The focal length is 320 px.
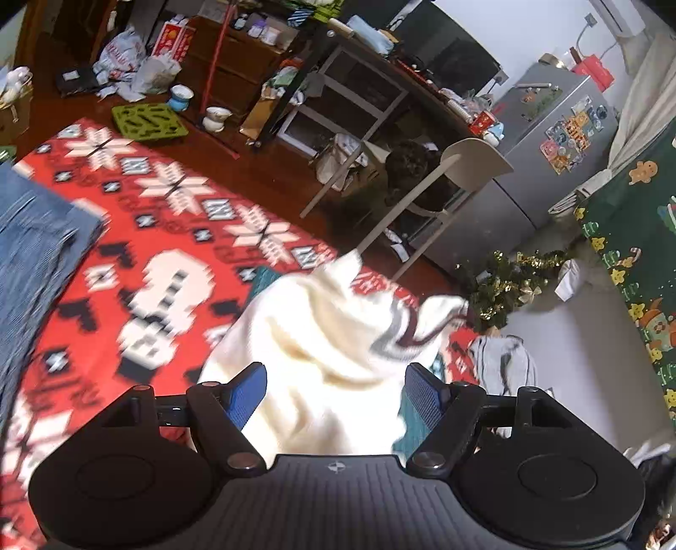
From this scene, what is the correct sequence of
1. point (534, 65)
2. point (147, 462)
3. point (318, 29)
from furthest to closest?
point (534, 65), point (318, 29), point (147, 462)

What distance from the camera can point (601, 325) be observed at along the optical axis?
1.017 m

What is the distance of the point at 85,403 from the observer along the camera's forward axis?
0.165 m

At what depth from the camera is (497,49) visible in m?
1.232

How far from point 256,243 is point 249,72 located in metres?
1.338

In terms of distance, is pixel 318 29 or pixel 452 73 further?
pixel 452 73

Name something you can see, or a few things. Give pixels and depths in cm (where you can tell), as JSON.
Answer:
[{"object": "grey fridge", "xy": [549, 140], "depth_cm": 110.8}, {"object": "cream sweater", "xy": [330, 339]}, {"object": "blanket", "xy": [140, 254], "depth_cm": 26.0}]

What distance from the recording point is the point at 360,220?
1.517 meters

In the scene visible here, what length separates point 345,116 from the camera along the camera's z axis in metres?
1.525

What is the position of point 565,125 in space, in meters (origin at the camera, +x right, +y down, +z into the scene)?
(1.079, -0.805, 1.029)

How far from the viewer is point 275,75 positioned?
1.260 metres

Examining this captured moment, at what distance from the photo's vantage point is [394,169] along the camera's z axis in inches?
35.93

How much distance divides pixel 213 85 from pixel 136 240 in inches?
56.47

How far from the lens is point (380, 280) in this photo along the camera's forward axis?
475mm

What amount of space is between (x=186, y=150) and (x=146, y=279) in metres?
1.152

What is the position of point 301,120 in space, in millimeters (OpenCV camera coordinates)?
(-200, -976, 1564)

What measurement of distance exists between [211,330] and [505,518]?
27.2 centimetres
